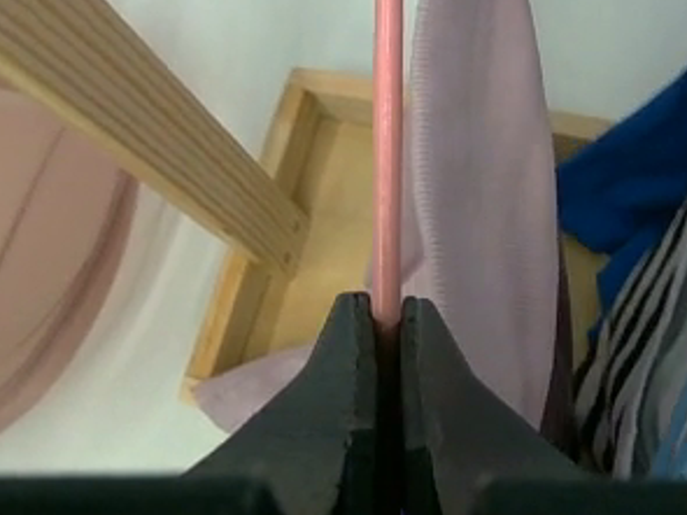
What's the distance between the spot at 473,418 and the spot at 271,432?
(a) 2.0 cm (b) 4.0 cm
a
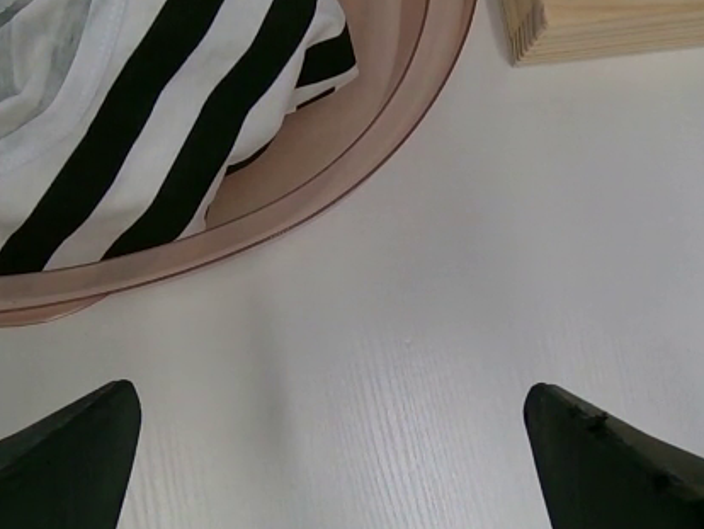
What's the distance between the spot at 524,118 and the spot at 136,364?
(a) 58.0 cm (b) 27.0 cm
b
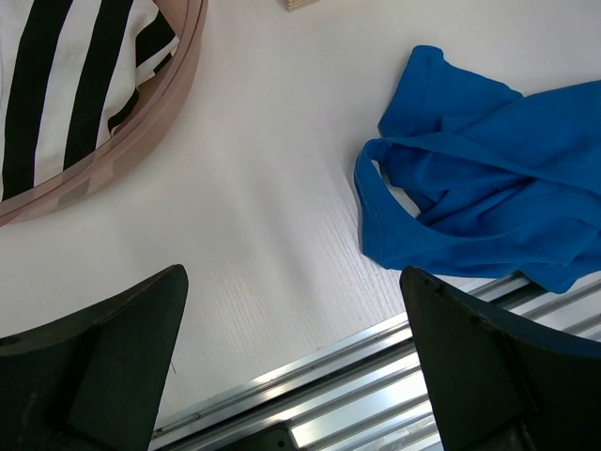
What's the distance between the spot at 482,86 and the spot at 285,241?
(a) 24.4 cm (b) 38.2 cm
a
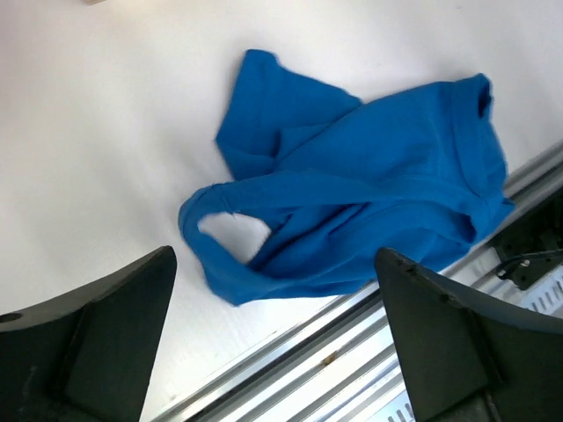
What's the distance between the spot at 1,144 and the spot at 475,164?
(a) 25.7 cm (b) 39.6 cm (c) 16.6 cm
b
